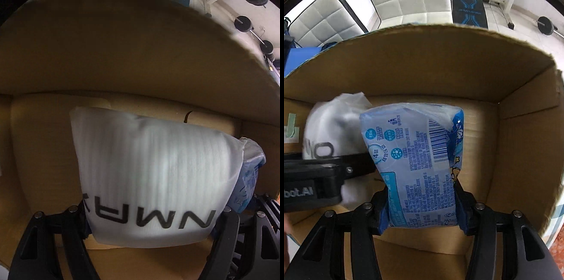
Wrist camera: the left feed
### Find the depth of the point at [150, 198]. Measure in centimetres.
5.9 cm

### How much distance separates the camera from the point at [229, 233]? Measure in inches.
1.8 in

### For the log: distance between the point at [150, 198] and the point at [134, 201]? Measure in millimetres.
8 mm

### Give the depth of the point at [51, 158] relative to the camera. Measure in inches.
4.3 in

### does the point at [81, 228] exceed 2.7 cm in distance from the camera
yes

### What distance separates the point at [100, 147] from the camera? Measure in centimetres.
6.4 cm

